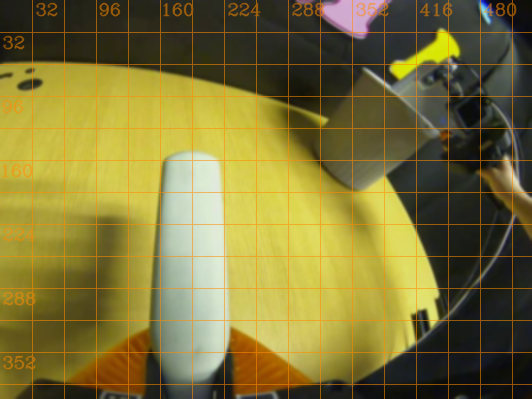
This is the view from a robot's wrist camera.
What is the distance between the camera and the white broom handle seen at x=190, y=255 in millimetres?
It's roughly 114 mm from the lens.
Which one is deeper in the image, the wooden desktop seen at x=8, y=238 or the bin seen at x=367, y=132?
That would be the bin.
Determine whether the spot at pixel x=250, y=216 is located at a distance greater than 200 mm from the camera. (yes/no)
Yes
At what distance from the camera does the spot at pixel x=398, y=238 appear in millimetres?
Somewhere near 591 mm.
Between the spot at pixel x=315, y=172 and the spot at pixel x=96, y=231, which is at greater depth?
Looks like the spot at pixel x=315, y=172.
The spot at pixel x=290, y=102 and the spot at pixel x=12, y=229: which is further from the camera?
The spot at pixel x=290, y=102 is the farther one.
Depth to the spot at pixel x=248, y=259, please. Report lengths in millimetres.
I'd estimate 330 mm.
